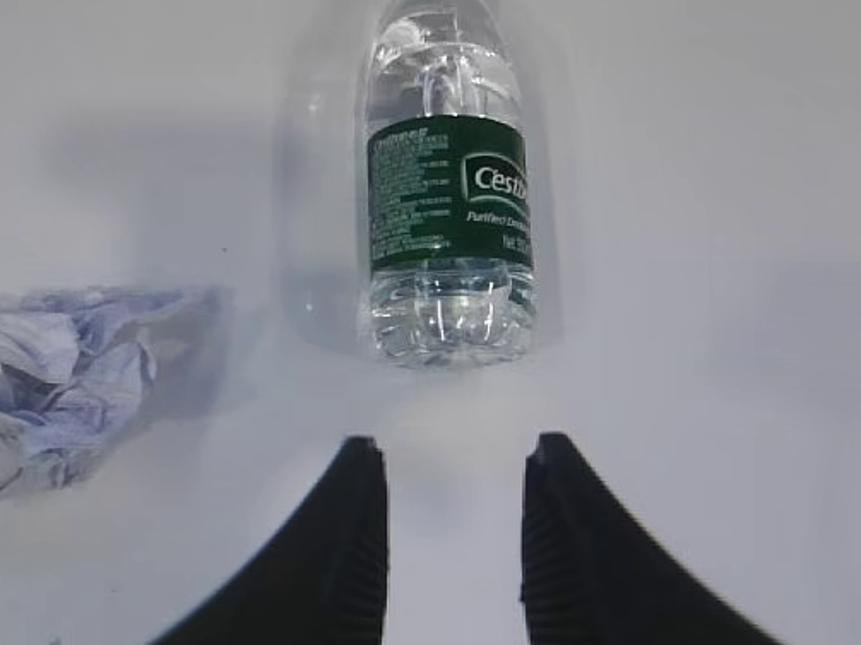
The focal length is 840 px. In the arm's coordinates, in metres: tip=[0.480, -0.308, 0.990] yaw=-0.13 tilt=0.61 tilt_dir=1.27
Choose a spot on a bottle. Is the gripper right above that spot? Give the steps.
Bottle: pixel (451, 252)
Spot straight below the gripper: (380, 444)
Gap right in the image ≈ 0.021 m
Gap up in the image ≈ 0.064 m
Image right, in the arm's axes = (cos(yaw), sin(yaw)) = (cos(-0.13), sin(-0.13)) = (0.992, -0.130)
Image up, in the arm's axes = (-sin(yaw), cos(yaw)) = (0.130, 0.992)
Move = gap right · image right + gap up · image up = 0.021 · (0.992, -0.130) + 0.064 · (0.130, 0.992) = (0.029, 0.061) m
New position = tip + move = (0.480, -0.308) + (0.029, 0.061) = (0.509, -0.247) m
Distance to move = √(0.029² + 0.061²) = 0.068 m
Lined up (within 0.02 m)? 0.068 ≥ 0.02, so no
